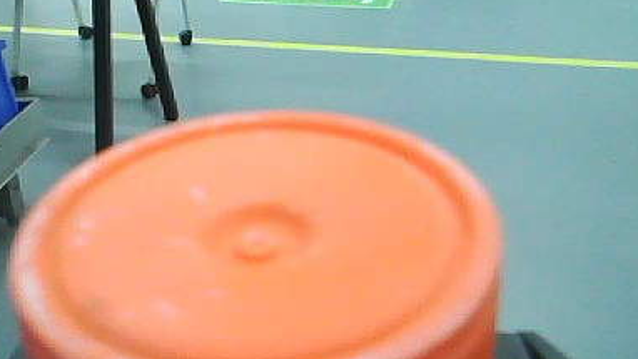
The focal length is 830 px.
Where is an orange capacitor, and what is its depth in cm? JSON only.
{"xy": [263, 343], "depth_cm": 6.9}
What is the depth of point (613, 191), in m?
2.107
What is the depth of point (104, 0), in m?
1.995
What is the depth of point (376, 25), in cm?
324.7
